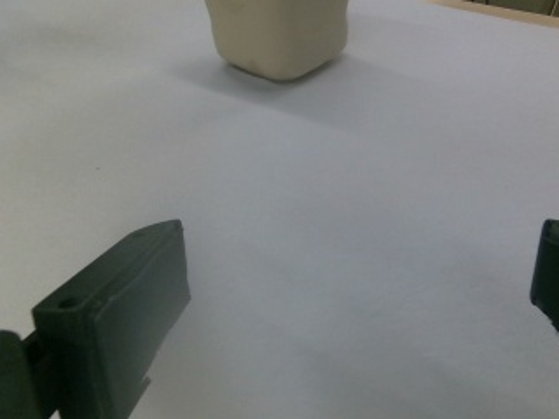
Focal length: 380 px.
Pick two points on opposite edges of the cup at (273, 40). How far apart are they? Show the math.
Real size ≈ 9.5 cm
Edges: (213, 40), (346, 40)
Size in pixels = 346 - 213 = 133 px
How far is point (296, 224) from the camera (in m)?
0.171
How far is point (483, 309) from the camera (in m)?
0.140
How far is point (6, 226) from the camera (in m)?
0.172
